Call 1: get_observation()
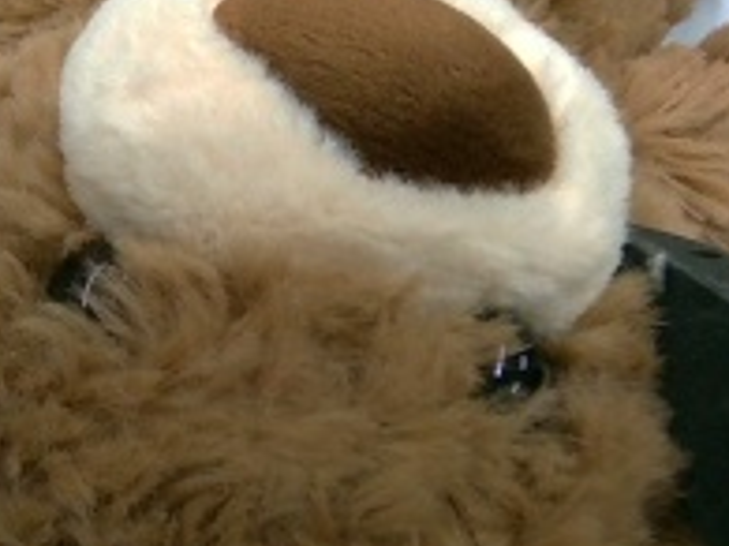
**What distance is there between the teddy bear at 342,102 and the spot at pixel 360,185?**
Around 8 mm.

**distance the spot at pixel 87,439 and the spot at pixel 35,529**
Around 9 mm.

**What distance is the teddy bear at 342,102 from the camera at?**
Around 76 mm.

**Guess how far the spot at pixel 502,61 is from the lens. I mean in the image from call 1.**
Around 80 mm.

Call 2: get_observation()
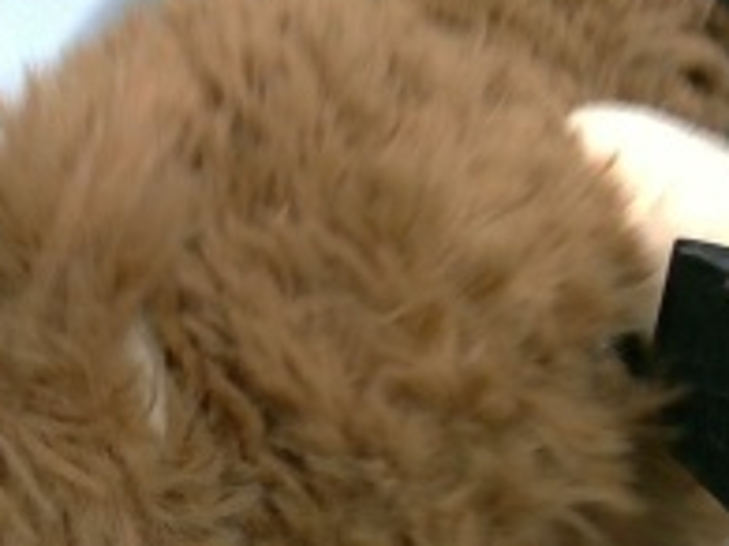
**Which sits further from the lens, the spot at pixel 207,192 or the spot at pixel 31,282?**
The spot at pixel 207,192.

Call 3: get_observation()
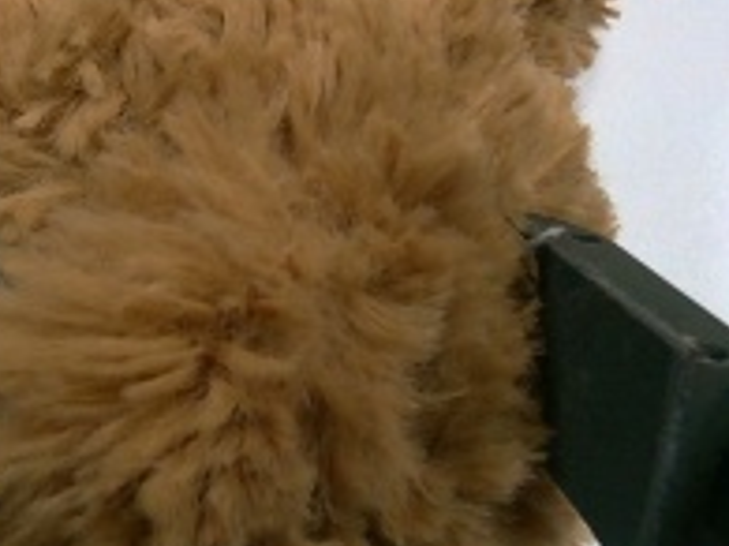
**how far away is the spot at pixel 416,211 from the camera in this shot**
Around 79 mm.

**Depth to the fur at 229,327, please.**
Around 68 mm.

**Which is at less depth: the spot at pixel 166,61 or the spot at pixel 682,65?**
The spot at pixel 166,61.

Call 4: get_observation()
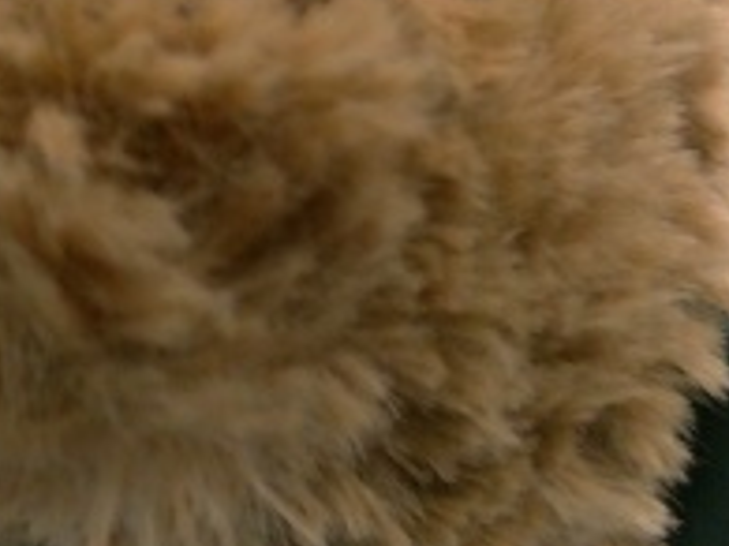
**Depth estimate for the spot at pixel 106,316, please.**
Around 52 mm.

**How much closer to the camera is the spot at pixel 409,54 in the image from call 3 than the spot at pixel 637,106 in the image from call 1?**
43 mm.

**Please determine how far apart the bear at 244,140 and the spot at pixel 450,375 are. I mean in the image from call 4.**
Around 24 mm.

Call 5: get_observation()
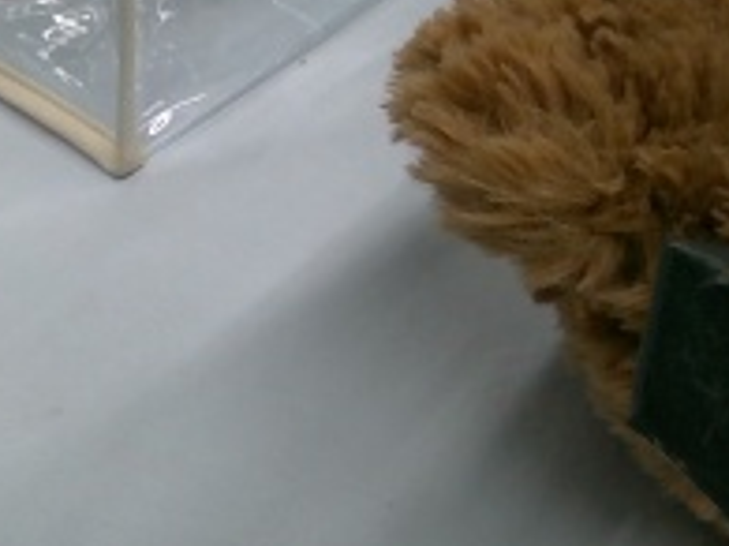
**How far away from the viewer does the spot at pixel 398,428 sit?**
Around 197 mm.

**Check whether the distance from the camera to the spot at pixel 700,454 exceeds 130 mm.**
No.

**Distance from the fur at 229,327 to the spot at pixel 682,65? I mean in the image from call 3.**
Around 220 mm.

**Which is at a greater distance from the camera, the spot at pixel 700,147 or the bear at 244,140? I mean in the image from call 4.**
The spot at pixel 700,147.

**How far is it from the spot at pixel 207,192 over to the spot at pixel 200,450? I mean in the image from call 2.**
Around 34 mm.

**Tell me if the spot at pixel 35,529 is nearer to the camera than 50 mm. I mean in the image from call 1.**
No.

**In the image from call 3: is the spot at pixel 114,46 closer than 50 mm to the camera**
No.

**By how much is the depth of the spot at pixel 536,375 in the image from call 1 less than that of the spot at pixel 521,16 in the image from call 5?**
39 mm.

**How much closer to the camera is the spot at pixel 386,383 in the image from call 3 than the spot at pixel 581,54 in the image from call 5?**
37 mm.

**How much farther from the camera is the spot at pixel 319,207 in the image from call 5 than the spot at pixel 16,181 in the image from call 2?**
170 mm.

